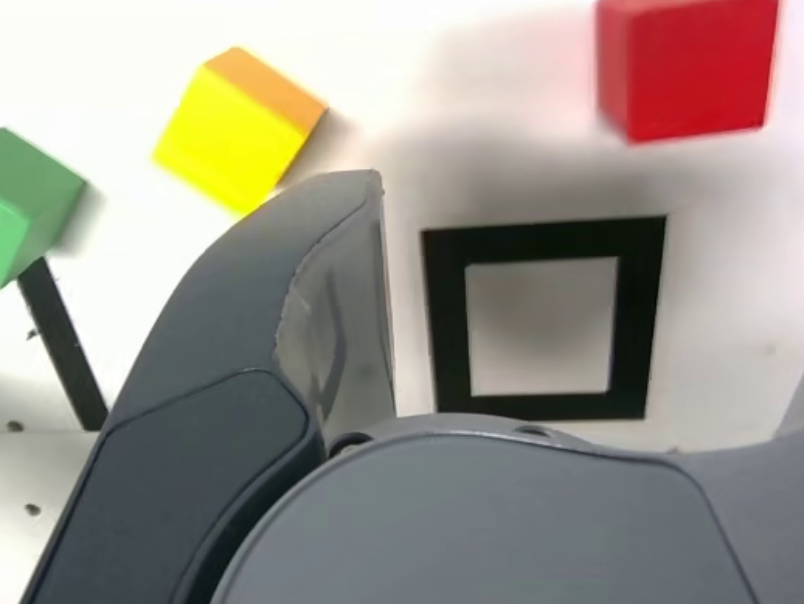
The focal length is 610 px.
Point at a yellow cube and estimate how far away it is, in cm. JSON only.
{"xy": [242, 123], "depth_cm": 19.4}
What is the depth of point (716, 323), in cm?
25.6
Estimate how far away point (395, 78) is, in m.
0.223
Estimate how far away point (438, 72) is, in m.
0.220
